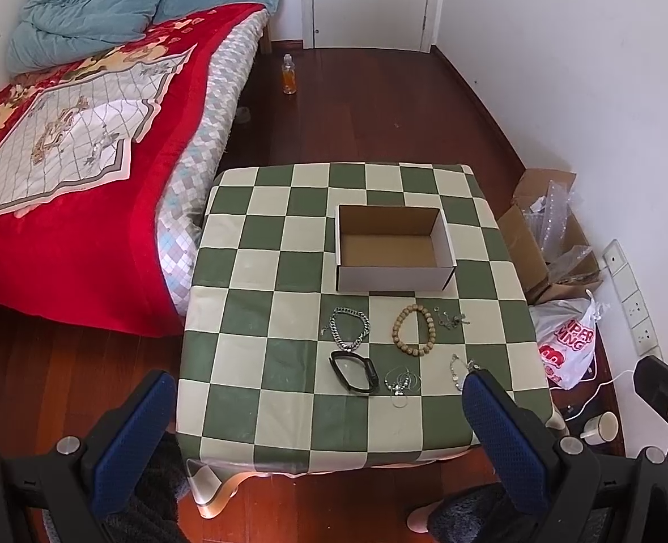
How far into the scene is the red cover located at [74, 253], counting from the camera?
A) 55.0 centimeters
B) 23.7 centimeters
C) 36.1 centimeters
A
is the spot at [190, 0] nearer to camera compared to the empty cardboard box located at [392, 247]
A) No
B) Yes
A
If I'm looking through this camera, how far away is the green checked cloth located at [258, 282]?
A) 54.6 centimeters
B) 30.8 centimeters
A
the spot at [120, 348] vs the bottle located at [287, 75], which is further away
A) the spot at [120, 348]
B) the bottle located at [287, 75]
B
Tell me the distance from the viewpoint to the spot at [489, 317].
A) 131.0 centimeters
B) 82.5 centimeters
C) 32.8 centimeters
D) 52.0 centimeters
D
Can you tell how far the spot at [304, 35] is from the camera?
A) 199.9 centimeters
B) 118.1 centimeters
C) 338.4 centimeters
A
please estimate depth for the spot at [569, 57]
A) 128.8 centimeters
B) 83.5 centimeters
B
